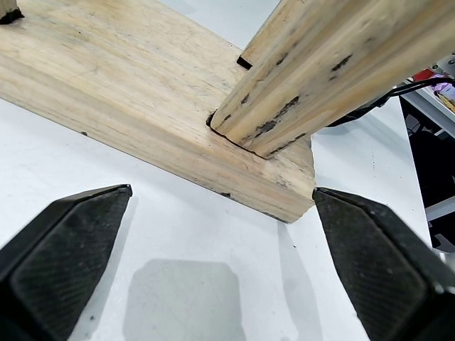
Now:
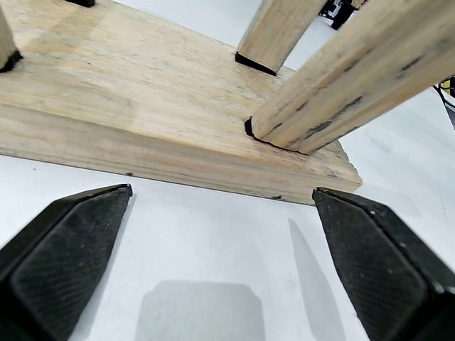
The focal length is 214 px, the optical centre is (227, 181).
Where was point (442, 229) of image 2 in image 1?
[370, 179]
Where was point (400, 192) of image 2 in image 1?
[337, 150]
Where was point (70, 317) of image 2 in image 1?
on the gripper
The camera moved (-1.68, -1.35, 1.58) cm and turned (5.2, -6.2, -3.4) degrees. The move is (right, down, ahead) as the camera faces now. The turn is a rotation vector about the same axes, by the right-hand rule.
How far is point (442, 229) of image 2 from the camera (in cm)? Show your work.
In image 1: (370, 179)
Lens distortion: small
Without the rotation = (370, 179) rotated by (-5.2, 6.2, 3.4) degrees = (406, 209)
Shift in x = 406 − 442 = -36 px
Pixels from centre = 406 − 227 = 179 px
Depth = (focal length × move right − pixels from centre × move ahead) / shift = (214 × (-1.68) − 179 × 1.58) / (-36) = (-359.52 − 282.82) / (-36) = -642.34 / (-36) = 17.8 cm
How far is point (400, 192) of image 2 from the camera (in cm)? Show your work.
In image 1: (337, 150)
Lens distortion: small
Without the rotation = (337, 150) rotated by (-5.2, 6.2, 3.4) degrees = (368, 176)
Shift in x = 368 − 400 = -32 px
Pixels from centre = 368 − 227 = 141 px
Depth = (focal length × move right − pixels from centre × move ahead) / shift = (214 × (-1.68) − 141 × 1.58) / (-32) = (-359.52 − 222.78) / (-32) = -582.3 / (-32) = 18.2 cm
